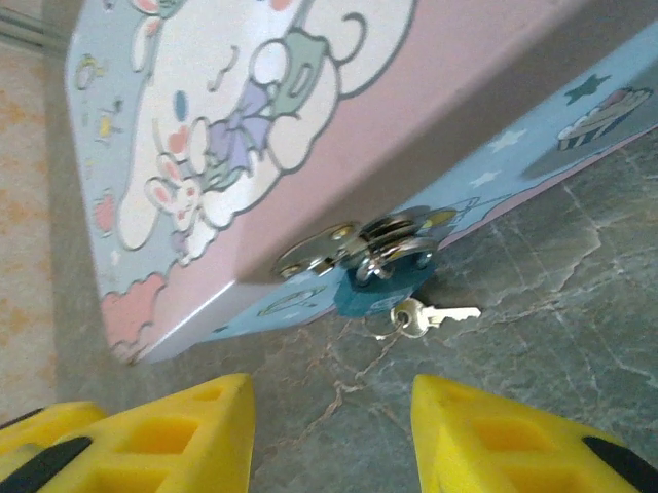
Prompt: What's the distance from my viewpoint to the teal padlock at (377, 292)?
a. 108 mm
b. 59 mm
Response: a.

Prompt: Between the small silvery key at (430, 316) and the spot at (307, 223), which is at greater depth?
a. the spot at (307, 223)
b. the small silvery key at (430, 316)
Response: b.

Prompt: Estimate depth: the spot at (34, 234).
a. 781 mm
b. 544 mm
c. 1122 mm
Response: b.

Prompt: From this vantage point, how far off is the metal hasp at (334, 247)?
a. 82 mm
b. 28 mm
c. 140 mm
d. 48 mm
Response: a.

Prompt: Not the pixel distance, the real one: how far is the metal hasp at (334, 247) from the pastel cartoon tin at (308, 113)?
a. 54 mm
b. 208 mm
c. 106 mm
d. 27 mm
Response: d.

